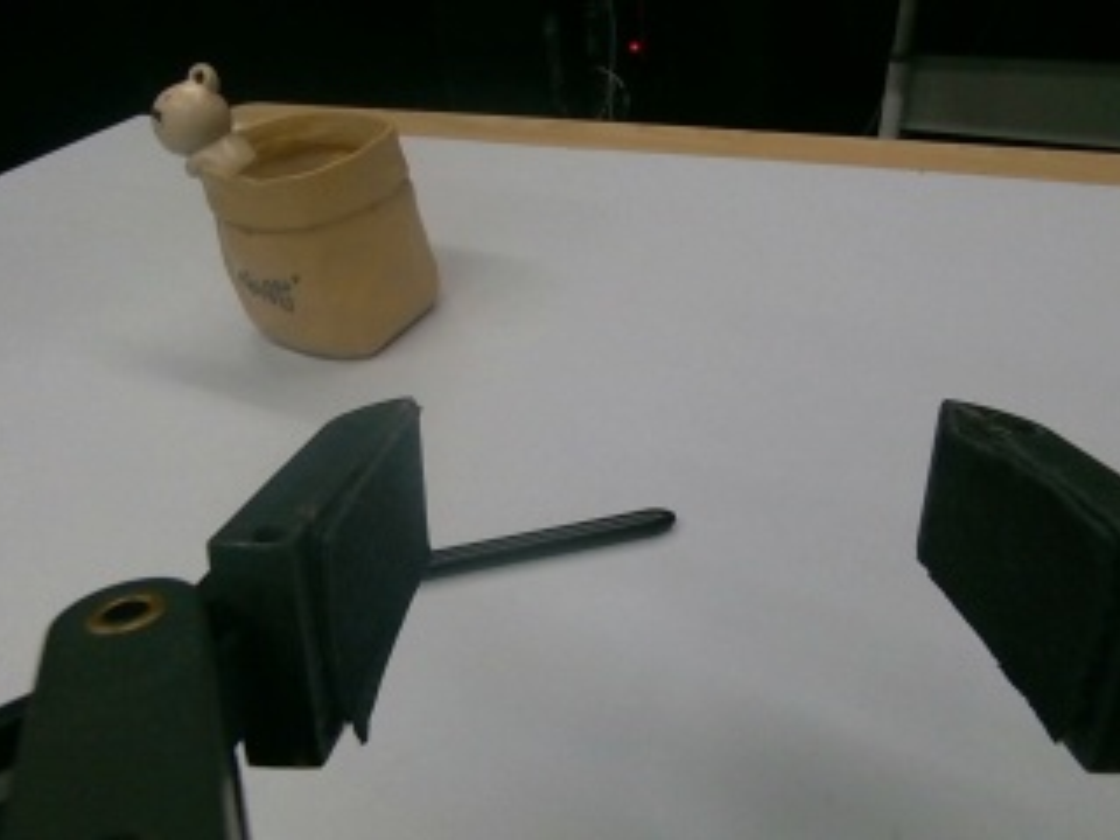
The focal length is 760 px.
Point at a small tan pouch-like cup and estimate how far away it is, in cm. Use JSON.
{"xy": [327, 257], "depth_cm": 27.5}
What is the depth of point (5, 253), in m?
0.426
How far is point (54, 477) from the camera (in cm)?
26.8
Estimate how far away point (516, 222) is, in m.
0.389
